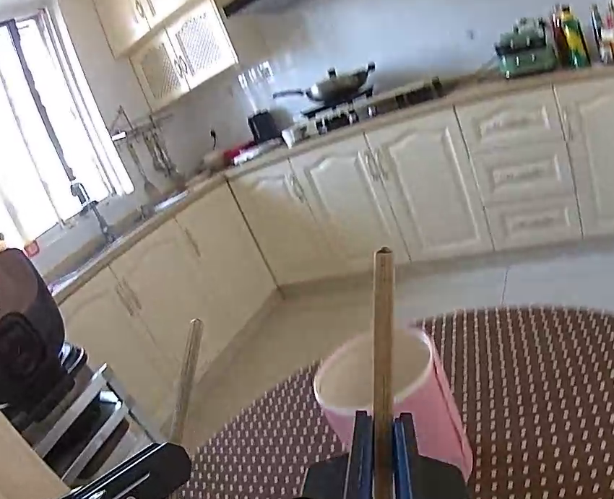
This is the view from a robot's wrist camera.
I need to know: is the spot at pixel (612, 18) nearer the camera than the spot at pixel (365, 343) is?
No
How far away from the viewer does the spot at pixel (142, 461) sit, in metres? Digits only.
0.15
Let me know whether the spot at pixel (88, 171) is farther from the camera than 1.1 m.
Yes
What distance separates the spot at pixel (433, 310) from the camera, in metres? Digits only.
1.77
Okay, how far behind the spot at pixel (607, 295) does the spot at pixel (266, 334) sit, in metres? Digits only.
0.84
